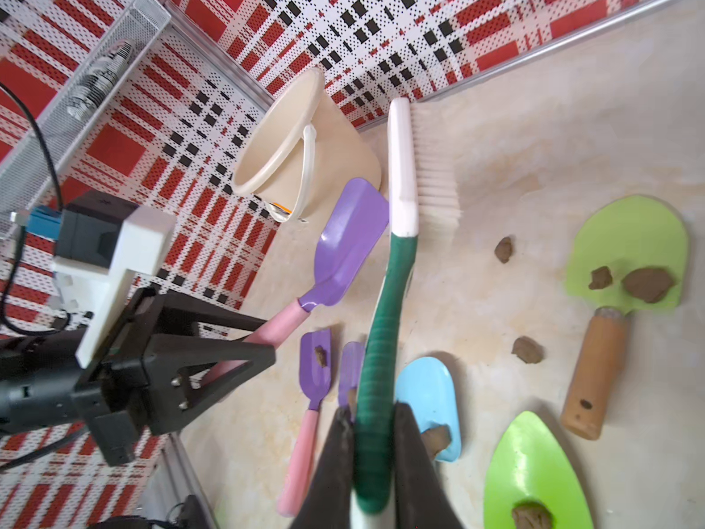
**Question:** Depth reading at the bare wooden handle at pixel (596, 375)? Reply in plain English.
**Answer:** It's roughly 196 millimetres from the lens.

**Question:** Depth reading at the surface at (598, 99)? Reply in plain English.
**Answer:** It's roughly 309 millimetres from the lens.

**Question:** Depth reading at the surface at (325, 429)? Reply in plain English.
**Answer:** It's roughly 386 millimetres from the lens.

